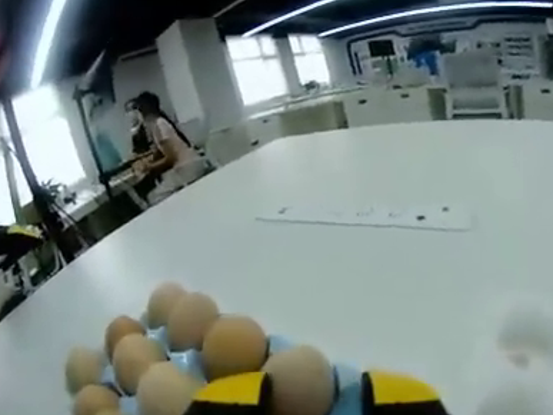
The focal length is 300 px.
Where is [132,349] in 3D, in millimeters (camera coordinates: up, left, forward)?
(-86, 94, 158)

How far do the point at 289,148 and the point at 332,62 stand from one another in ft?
20.544

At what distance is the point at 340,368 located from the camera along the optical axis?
0.129 meters

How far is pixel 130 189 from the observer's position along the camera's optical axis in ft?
6.476

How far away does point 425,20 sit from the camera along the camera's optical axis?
5.074 metres

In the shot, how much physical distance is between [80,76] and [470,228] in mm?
5285

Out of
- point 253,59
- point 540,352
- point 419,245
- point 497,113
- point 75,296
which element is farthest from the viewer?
point 253,59

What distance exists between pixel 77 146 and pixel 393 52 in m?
5.367

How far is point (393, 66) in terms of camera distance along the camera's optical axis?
4.705 meters

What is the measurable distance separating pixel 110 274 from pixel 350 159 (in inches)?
19.02

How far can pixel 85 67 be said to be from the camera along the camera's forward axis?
3691 millimetres

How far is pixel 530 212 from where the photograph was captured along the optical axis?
0.745ft

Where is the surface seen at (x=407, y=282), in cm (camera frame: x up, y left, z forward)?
(-5.8, -10.1, 21.1)

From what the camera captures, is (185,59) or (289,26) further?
(289,26)

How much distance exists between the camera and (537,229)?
20.1 cm

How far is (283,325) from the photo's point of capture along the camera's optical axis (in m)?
0.214

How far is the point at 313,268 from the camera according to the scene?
10.71 inches

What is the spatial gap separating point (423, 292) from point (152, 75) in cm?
526.4

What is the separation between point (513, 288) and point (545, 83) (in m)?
2.380

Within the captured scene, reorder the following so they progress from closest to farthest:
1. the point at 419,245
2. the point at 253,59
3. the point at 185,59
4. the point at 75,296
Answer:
the point at 419,245
the point at 75,296
the point at 185,59
the point at 253,59

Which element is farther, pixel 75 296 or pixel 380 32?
pixel 380 32

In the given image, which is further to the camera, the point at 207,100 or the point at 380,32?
the point at 380,32

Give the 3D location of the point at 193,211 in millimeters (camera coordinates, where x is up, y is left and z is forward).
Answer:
(-5, 164, 576)
